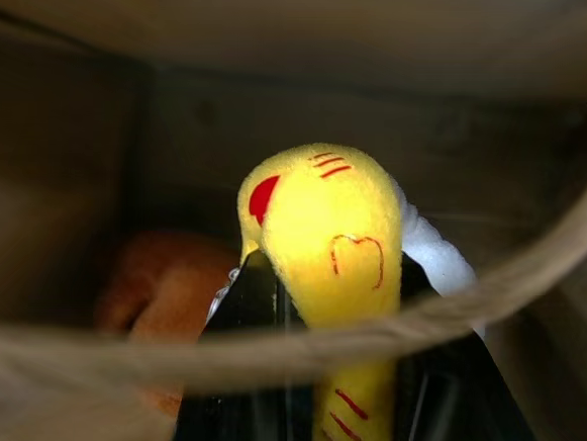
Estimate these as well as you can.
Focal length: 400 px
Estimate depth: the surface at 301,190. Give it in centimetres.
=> 6.9 cm.
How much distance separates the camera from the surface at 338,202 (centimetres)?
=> 6.7 cm.
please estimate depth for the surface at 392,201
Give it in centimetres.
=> 7.4 cm.
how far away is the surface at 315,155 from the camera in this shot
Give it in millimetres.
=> 76 mm.
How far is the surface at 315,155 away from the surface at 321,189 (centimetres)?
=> 1.1 cm.
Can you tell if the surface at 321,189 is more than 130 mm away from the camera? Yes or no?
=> No.
